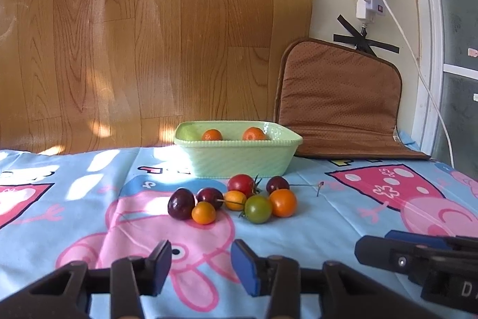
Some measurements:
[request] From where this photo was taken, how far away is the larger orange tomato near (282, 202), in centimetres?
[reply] about 24.4 centimetres
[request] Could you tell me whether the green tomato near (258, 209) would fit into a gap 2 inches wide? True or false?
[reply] true
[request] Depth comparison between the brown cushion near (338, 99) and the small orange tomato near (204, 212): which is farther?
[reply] the brown cushion
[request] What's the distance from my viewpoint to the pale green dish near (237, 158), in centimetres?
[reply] about 32.5 centimetres
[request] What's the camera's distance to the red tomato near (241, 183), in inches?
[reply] about 10.8 inches
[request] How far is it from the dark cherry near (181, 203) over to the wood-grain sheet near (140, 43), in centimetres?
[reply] about 36.5 centimetres
